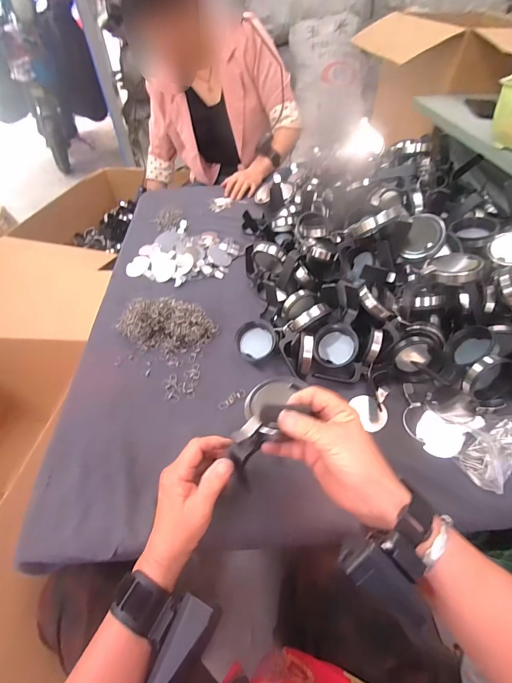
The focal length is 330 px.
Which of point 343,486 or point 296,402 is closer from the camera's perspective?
point 343,486

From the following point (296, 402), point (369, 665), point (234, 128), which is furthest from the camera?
point (234, 128)

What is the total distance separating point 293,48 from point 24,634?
273.8cm

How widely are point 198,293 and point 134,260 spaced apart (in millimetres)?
194

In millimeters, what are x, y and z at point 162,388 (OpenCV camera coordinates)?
(-148, 75, 529)

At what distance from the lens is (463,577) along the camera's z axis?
26.0 cm

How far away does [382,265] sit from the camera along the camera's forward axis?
1.762 ft

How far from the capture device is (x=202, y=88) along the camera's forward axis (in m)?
1.037

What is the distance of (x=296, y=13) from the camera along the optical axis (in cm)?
201.3

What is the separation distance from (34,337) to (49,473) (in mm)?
759

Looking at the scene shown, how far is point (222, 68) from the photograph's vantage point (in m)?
0.988

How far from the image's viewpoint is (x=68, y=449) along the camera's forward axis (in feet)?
1.511

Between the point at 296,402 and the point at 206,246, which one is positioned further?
the point at 206,246

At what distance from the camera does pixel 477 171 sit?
0.946m

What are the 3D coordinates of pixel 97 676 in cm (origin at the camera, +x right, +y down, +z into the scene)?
(-12.7, 26.8, 26.7)

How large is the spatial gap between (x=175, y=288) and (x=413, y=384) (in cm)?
48.7

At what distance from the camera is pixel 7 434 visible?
3.353 feet

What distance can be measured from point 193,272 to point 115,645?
0.599 m

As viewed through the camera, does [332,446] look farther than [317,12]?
No

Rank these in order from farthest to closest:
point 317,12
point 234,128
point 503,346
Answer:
point 317,12
point 234,128
point 503,346

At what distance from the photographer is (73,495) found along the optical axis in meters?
0.424

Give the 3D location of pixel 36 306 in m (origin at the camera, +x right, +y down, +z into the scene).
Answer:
(-0.682, -0.109, 1.038)

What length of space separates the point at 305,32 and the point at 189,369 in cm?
234.4
